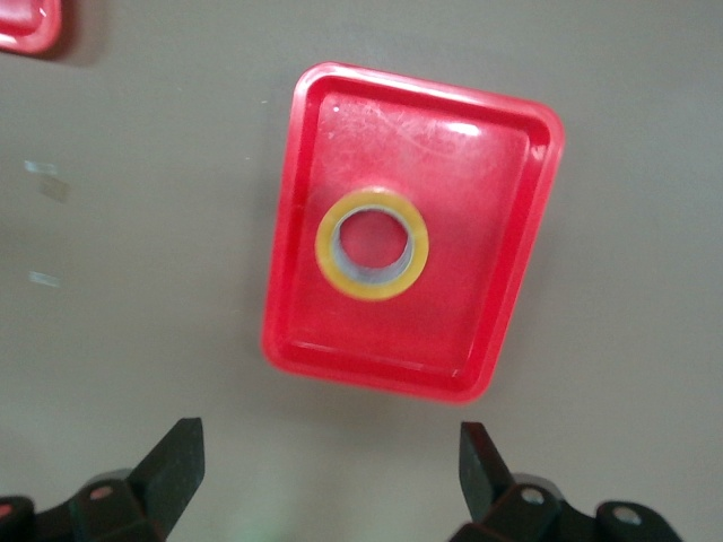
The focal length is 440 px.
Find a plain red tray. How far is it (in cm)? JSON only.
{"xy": [468, 155], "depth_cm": 45.3}
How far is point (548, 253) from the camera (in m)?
0.482
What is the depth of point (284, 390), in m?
0.548
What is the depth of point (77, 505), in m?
0.101
